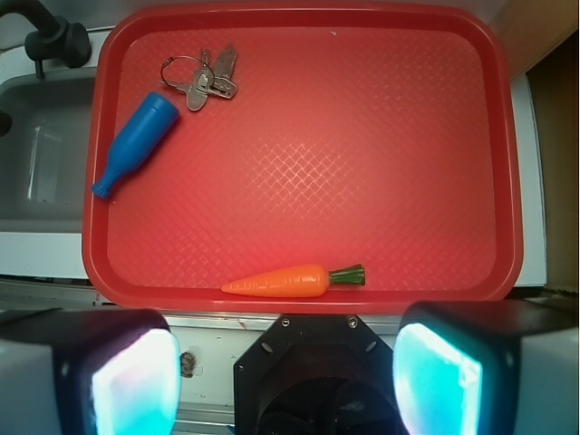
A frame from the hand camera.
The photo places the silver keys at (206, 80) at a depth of 0.31 m.
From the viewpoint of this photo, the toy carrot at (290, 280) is 0.28 m away.
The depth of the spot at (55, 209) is 0.32 m.
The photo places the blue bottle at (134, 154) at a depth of 0.29 m.
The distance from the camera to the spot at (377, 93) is 0.31 m.
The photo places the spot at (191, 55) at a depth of 0.32 m.
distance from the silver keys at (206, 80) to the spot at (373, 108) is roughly 0.18 m
